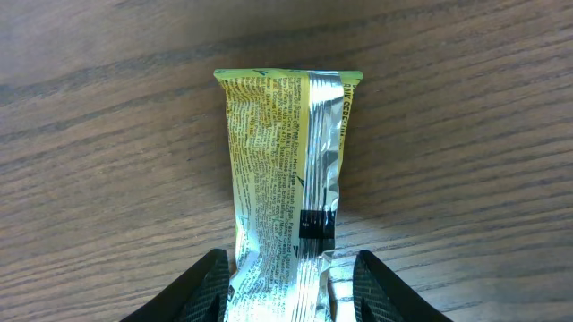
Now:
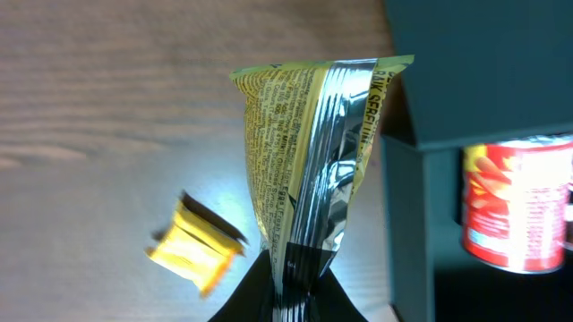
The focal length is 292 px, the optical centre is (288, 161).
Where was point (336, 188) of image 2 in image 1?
moved
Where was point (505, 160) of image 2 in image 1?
out of view
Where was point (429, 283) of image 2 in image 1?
out of view
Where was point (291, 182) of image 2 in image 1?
moved
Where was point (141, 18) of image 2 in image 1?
[435, 230]
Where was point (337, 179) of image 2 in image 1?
moved
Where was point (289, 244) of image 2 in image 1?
moved
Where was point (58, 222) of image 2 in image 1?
out of view
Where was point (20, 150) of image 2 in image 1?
out of view
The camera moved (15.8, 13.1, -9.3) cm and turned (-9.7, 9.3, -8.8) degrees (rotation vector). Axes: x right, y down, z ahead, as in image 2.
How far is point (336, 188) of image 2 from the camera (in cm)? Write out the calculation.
In image 1: it moved, so can't triangulate
Depth by eye ≈ 7.3 cm
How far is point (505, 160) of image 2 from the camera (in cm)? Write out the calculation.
In image 1: out of view, so can't triangulate
Depth by eye ≈ 19.8 cm
